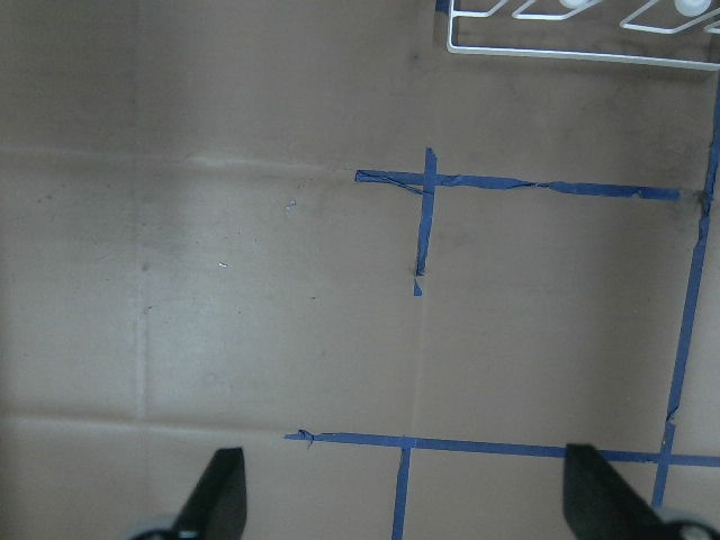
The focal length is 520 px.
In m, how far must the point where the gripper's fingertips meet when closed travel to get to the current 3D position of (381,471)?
0.356

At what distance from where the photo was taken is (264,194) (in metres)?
0.453

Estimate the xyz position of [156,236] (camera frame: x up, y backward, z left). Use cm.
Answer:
(2.9, -46.0, 18.1)

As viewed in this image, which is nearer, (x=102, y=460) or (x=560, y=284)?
(x=560, y=284)

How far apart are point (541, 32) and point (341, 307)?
0.936 ft

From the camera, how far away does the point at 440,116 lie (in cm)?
44.1

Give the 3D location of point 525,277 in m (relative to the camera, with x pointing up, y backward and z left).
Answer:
(-0.006, -0.461, -0.144)

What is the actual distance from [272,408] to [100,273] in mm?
196

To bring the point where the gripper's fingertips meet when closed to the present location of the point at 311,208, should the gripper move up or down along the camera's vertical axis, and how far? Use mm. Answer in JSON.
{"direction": "up", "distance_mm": 111}

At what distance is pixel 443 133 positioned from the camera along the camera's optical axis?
0.443 m

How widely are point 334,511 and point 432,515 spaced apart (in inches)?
3.67

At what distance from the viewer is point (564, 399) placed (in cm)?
47.7

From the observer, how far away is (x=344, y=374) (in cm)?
47.7

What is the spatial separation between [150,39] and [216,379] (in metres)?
0.299

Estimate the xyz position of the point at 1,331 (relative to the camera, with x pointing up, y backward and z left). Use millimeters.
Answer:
(-56, -476, 330)

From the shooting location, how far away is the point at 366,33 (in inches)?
17.01

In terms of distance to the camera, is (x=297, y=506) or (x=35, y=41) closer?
(x=35, y=41)

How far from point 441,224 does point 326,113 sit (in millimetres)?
136

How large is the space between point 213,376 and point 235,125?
0.738 feet

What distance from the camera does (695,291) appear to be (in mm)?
460

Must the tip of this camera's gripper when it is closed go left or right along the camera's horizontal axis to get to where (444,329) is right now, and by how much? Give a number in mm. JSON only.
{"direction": "right", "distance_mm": 62}

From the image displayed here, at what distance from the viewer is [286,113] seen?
0.443m

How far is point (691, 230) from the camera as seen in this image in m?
0.452

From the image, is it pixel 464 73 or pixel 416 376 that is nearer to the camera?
pixel 464 73

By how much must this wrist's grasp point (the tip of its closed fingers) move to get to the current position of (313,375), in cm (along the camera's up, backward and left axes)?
(-3.8, -31.7, 5.7)
